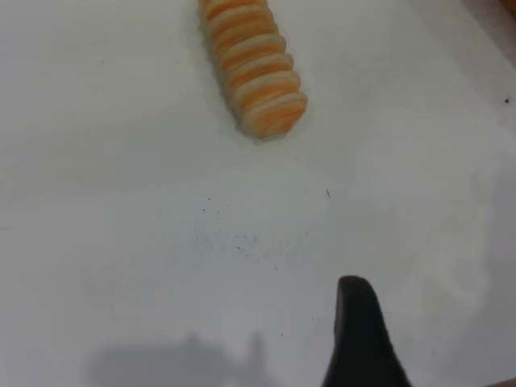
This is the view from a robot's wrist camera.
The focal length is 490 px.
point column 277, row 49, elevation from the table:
37 millimetres.
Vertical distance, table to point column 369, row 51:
0 millimetres.
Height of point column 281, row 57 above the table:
39 millimetres.
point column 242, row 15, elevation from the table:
39 millimetres.
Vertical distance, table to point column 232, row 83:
28 millimetres.
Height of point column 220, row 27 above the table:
32 millimetres.
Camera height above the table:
393 millimetres.
